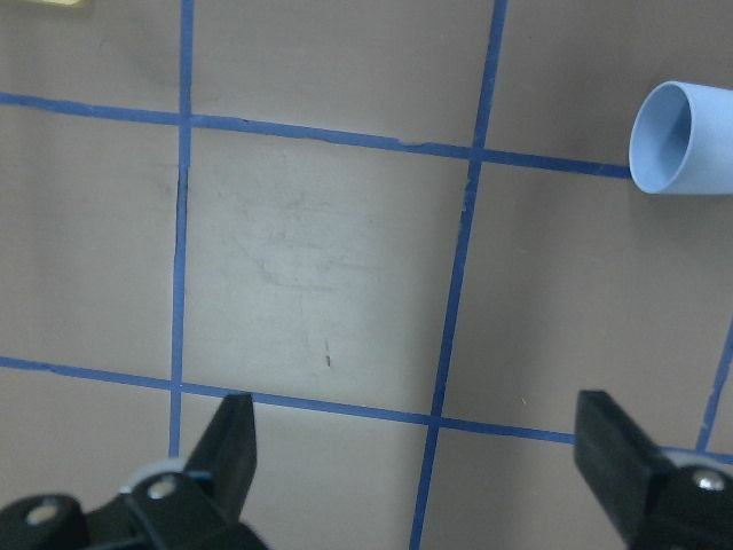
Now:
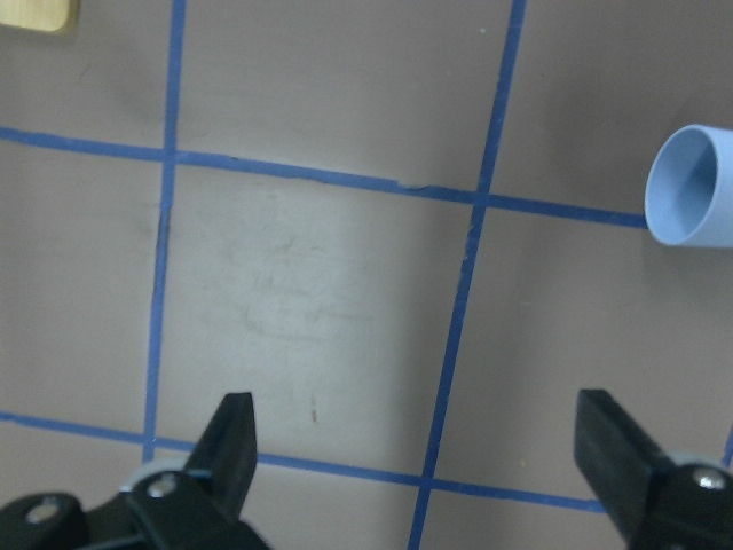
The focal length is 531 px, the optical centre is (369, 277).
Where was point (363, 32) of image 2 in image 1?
out of view
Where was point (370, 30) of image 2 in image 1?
out of view
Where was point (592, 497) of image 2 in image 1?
hidden
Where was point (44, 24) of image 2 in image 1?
out of view
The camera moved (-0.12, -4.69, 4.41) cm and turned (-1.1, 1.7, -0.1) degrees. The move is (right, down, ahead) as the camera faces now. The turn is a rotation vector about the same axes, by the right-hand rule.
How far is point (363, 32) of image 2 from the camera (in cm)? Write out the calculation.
Match in image 1: out of view, so can't triangulate
Depth ≈ 36.4 cm
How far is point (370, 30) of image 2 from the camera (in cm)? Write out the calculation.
Match in image 1: out of view, so can't triangulate
Depth ≈ 36.4 cm
